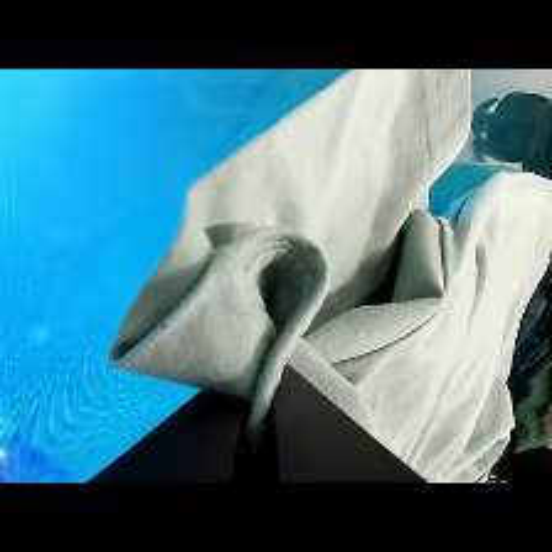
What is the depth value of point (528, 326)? Depth: 28.5 inches.
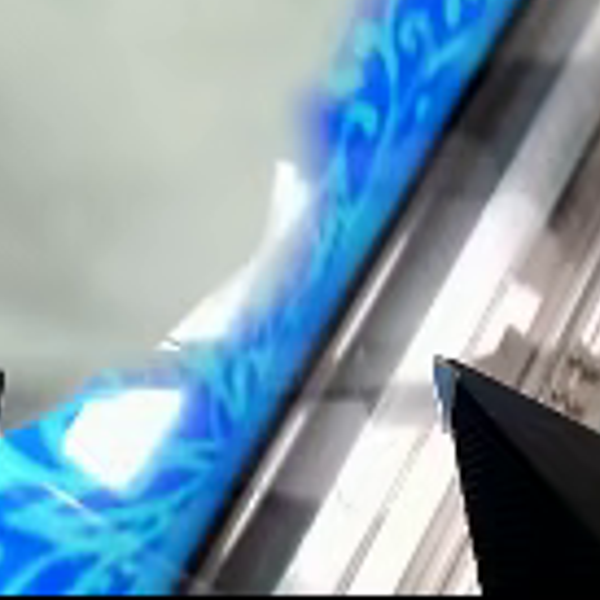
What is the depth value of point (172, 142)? Depth: 13.8 inches.
